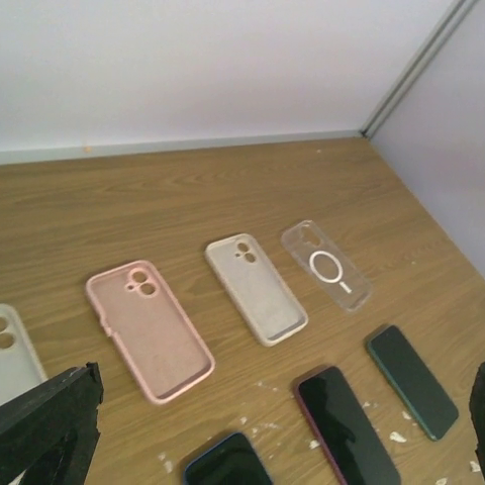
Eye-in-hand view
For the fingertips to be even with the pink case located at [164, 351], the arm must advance 25.0 cm.
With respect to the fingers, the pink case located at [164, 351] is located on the left.
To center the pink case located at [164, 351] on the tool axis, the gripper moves 12.1 cm to the left and 20.1 cm down.
